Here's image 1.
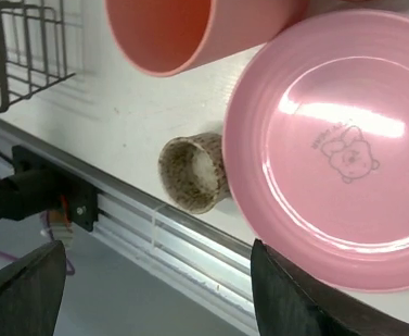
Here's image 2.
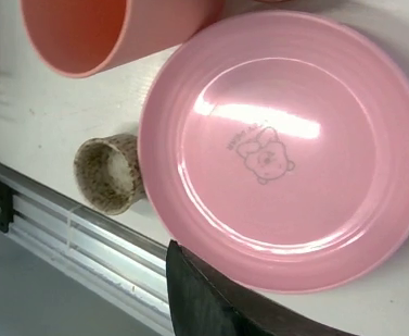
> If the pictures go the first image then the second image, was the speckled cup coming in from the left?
no
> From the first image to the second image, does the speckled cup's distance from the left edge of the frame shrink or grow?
shrink
